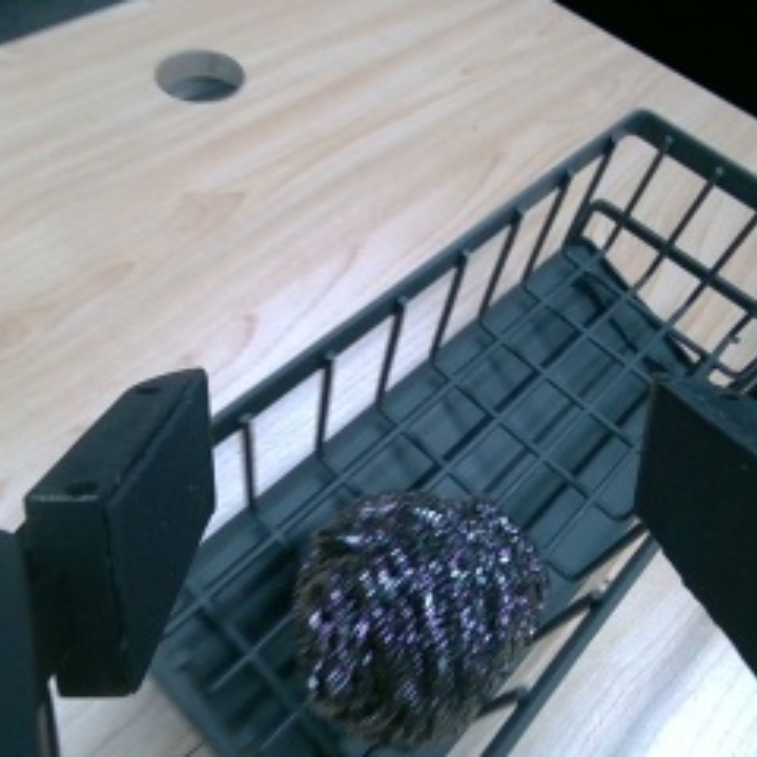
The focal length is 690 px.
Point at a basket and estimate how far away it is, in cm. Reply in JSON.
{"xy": [421, 395], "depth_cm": 24.0}
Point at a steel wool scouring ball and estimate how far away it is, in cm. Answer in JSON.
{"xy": [421, 575], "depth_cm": 14.4}
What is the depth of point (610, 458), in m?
0.25
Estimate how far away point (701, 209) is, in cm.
36.9
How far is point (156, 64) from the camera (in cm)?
38.3
